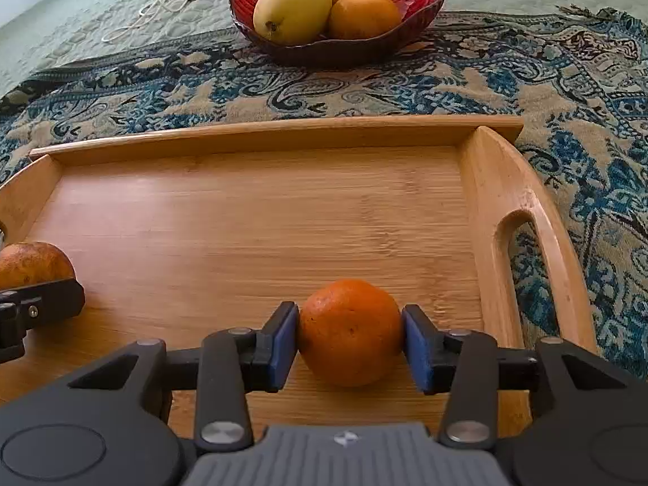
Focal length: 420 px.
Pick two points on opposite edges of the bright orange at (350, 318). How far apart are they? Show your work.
True span ≈ 3.6 cm
Endpoints: (350, 278), (350, 388)
Span in pixels = 388 - 278 = 110 px
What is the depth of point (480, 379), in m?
0.073
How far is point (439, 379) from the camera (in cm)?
9.2
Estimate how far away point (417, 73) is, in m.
0.328
